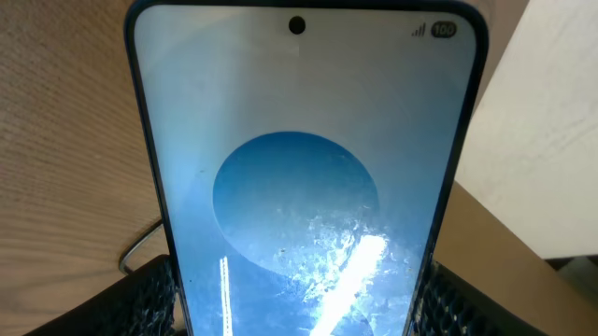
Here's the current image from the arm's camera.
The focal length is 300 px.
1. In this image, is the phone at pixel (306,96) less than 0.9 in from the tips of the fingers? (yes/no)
no
